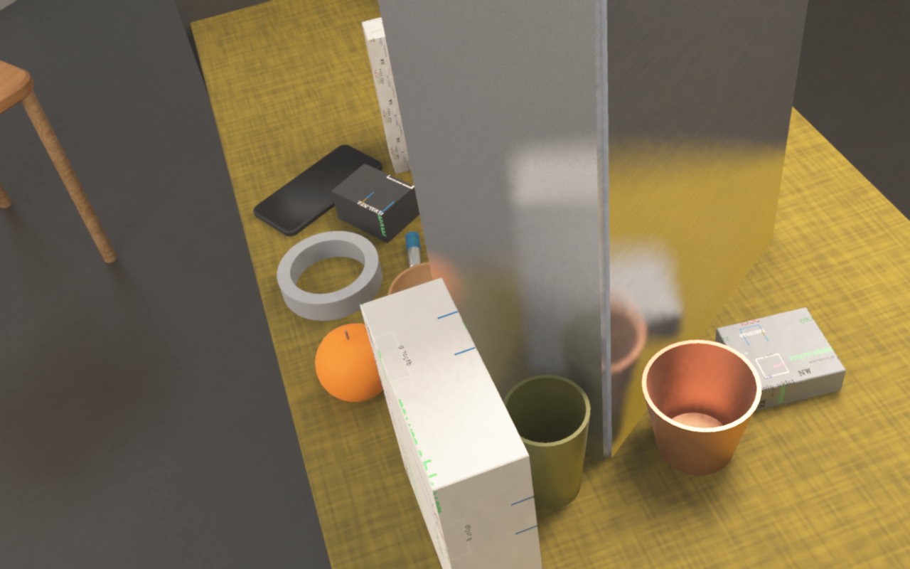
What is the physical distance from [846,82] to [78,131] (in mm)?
1856

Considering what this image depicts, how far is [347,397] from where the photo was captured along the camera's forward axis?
2.828 feet

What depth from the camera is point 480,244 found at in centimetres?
72.4

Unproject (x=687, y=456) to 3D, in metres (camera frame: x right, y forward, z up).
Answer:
(0.182, 0.772, -0.134)

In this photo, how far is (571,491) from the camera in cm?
78.0

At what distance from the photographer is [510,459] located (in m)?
0.586

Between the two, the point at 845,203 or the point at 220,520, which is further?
the point at 220,520

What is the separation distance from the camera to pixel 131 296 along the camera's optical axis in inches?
80.43

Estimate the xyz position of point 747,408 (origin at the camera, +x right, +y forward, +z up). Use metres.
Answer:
(0.229, 0.773, -0.097)

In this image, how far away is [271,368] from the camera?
1.860 m

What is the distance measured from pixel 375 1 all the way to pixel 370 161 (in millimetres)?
369

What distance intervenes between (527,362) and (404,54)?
27.5 cm

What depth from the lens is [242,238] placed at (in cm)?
212.9

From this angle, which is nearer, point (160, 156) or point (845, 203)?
point (845, 203)

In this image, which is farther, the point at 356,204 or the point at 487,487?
the point at 356,204

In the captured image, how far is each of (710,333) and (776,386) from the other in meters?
0.098

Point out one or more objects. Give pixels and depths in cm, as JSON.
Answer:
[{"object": "battery", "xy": [413, 249], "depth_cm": 100.1}, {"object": "cup", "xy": [552, 421], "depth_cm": 78.8}]

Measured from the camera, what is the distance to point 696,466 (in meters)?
0.783
